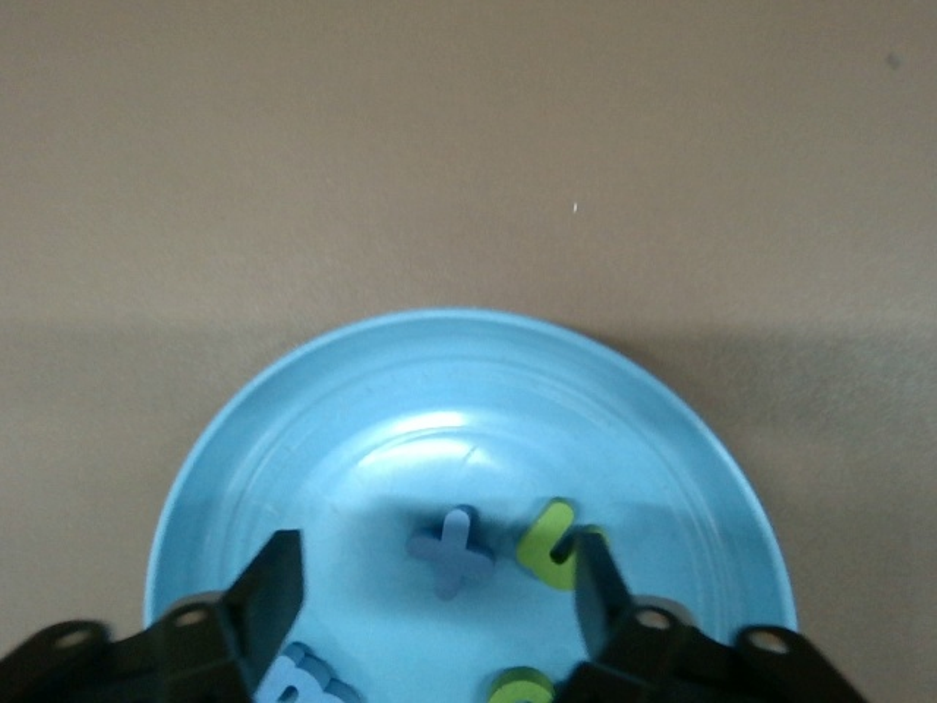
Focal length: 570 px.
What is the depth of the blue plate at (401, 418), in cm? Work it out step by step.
True span ≈ 18.1 cm
Opposite edges: (148, 579), (717, 439)
Span in the image = √((717 − 148)² + (579 − 439)²) = 586 px
Depth = focal length × true span ÷ span in the image = 570 × 18.1 ÷ 586 = 17.6 cm
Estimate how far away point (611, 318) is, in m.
0.191
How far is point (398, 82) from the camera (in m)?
0.201
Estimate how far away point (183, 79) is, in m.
0.212
